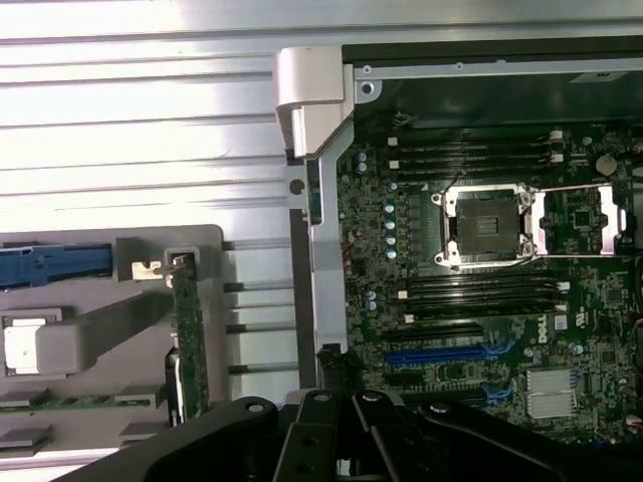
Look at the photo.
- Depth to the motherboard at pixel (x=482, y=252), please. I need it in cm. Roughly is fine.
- 36 centimetres
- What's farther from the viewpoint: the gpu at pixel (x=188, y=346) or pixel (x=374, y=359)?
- Pixel (x=374, y=359)
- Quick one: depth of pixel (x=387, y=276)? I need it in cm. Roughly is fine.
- 36 centimetres
